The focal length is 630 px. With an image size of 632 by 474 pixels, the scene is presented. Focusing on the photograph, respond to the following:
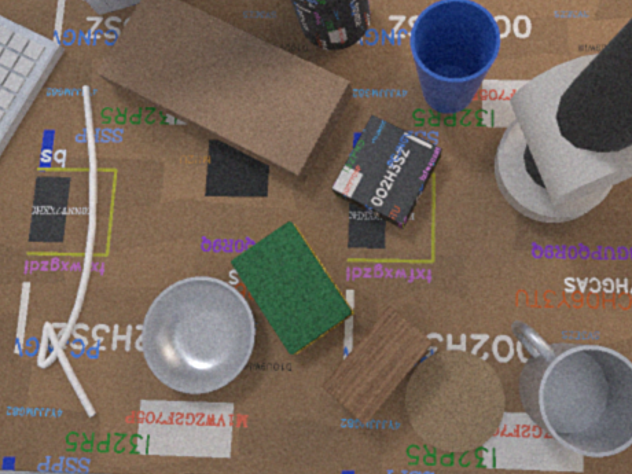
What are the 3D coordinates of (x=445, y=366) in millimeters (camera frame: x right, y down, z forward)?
(118, 117, 562)

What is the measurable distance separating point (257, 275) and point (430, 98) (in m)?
0.227

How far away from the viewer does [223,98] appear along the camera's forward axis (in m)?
0.601

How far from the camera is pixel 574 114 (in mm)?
412

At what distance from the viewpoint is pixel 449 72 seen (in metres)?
0.601

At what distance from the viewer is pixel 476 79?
0.498 metres

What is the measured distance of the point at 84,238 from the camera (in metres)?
0.639

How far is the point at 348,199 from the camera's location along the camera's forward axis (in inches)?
23.19

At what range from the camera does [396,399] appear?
56.8 cm

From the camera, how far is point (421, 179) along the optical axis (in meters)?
0.564

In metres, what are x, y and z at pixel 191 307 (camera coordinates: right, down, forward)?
(-0.115, 0.065, 0.606)

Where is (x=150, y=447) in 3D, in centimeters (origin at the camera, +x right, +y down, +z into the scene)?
(-14.9, 19.1, 59.8)

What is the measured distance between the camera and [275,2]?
0.645m
